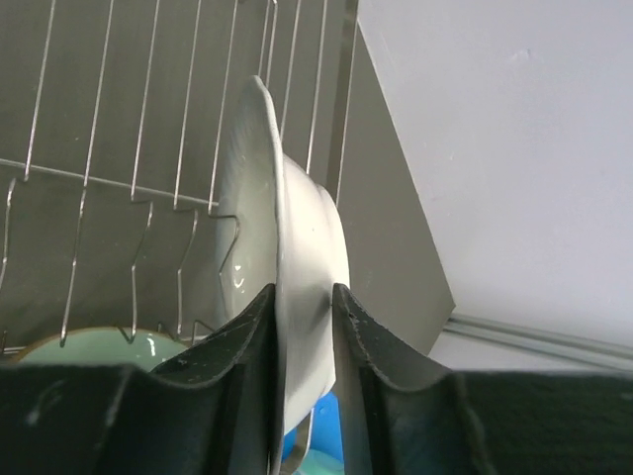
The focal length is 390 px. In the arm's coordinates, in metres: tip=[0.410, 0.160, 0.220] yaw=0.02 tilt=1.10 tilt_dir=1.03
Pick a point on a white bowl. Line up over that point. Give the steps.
White bowl: at (308, 247)
Going straight down, the gripper lands at: (306, 293)
Error right in the picture ≈ -0.007 m
Error up in the picture ≈ 0.018 m
Picture right, in the arm's axes = (cos(yaw), sin(yaw)) = (cos(0.02), sin(0.02)) = (1.000, 0.020)
Picture up, in the arm's axes = (-sin(yaw), cos(yaw)) = (-0.020, 1.000)
Move = error right · picture right + error up · picture up = -0.007 · (1.000, 0.020) + 0.018 · (-0.020, 1.000) = (-0.007, 0.018) m
New position = tip + move = (0.410, 0.160) + (-0.007, 0.018) = (0.403, 0.178) m
Distance to move = √((-0.007)² + 0.018²) = 0.019 m
Lined up already (within 0.02 m)? 0.019 < 0.02, so yes
